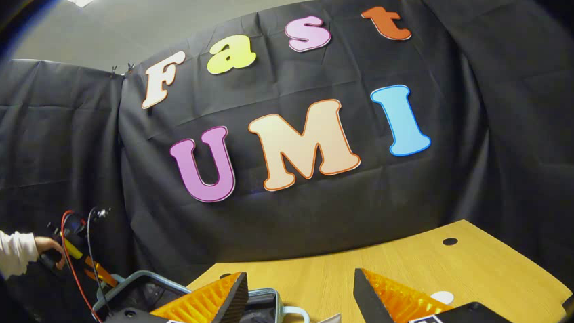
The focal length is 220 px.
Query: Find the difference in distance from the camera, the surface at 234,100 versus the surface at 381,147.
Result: ~12.9 cm
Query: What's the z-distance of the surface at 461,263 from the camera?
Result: ~40.2 cm
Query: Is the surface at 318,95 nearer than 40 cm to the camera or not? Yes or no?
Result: no
